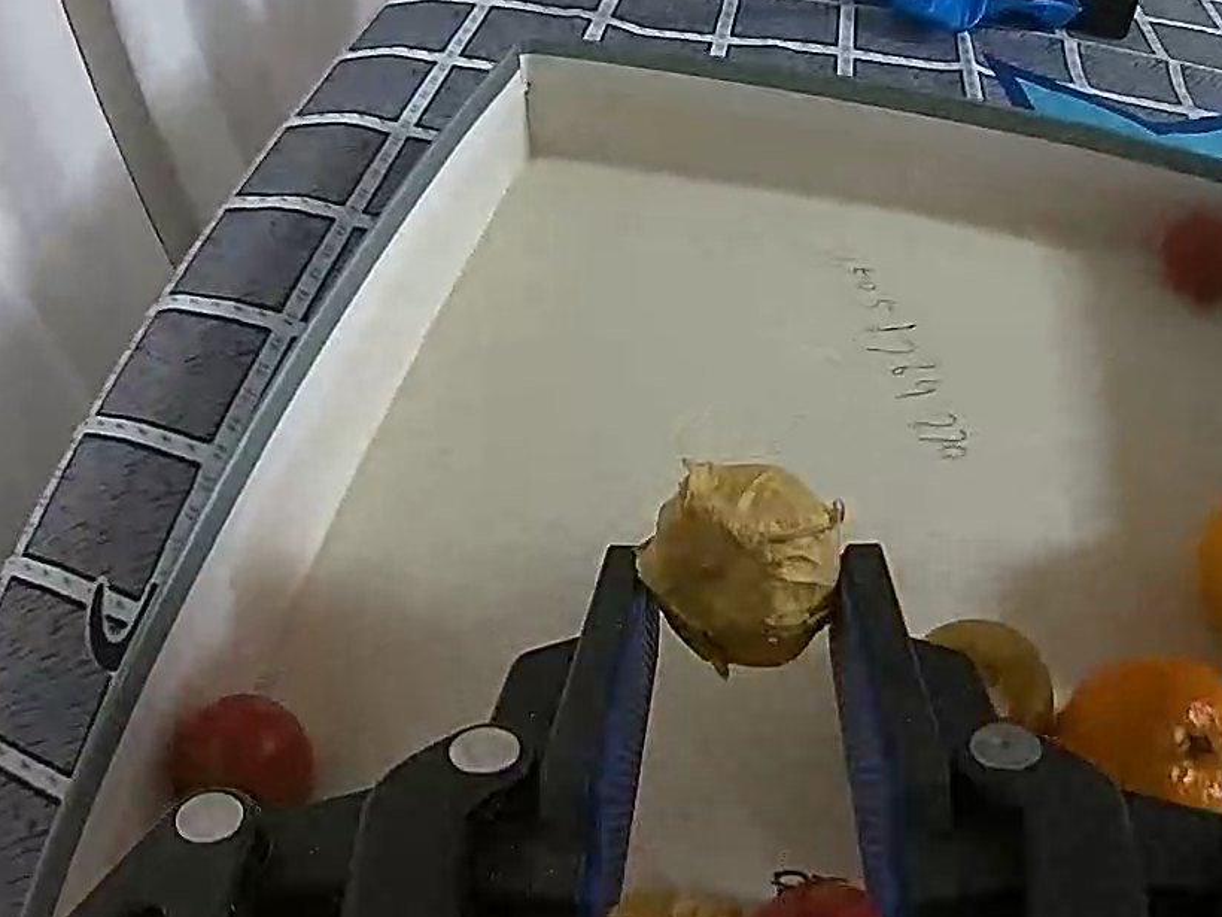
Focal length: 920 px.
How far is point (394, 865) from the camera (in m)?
0.061
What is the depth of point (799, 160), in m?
0.236
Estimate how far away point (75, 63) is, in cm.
45.9
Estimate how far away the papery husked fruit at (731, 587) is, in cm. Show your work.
Physical size ≈ 2.5 cm
Endpoints: (694, 652), (796, 475)
Apparent size = √((796 − 694)² + (652 − 475)²) = 204 px
Depth = focal length × physical size / apparent size = 920 × 2.5 / 204 = 11.3 cm
